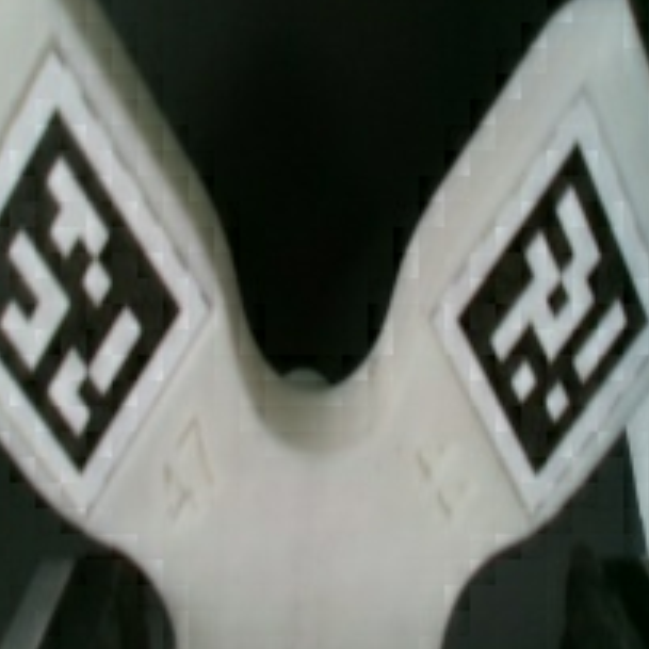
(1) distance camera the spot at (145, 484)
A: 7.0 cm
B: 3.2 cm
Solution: A
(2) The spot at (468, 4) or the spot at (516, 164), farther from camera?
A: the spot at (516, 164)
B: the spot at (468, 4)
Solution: B
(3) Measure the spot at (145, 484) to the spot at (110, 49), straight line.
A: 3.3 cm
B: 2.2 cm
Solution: A
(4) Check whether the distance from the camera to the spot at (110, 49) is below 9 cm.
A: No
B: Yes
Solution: B
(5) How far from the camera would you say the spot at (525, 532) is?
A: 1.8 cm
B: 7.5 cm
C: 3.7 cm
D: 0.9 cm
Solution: B
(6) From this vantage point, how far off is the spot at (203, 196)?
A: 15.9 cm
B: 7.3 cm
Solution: B
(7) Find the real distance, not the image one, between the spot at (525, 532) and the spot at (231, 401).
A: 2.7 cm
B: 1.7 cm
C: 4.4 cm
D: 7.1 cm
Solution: C
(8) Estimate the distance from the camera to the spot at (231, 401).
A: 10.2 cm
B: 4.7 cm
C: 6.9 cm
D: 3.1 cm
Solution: C
